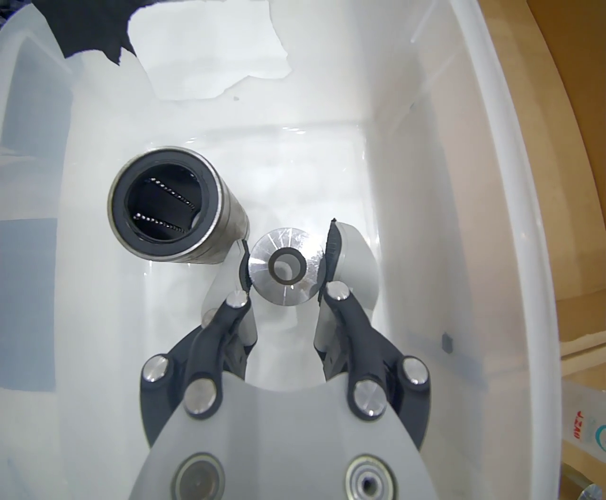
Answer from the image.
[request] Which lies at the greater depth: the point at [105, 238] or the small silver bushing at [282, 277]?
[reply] The point at [105, 238] is further away.
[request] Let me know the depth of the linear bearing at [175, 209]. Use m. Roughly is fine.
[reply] 0.12 meters or so.
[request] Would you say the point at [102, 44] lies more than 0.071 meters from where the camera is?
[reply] yes
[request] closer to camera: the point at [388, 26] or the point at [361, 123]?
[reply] The point at [388, 26] sits closer.
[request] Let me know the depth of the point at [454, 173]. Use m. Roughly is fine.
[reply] Approximately 0.09 meters.
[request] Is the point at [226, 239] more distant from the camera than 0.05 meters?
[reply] yes
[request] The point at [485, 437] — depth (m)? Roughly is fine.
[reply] 0.08 meters from the camera.
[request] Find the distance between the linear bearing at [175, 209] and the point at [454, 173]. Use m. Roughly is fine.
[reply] About 0.13 meters apart.
